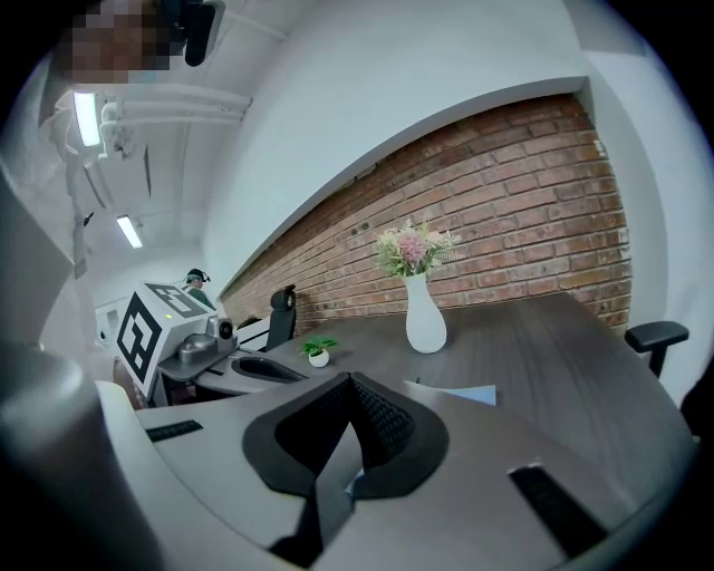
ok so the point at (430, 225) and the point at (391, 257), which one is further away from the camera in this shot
The point at (430, 225)
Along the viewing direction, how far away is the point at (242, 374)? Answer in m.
Around 0.110 m
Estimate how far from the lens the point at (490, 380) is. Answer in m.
Around 0.233 m
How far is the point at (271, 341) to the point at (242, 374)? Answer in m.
Around 1.153 m
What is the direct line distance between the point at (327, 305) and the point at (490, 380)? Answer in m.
Around 0.953 m
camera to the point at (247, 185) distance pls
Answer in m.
Around 1.142 m
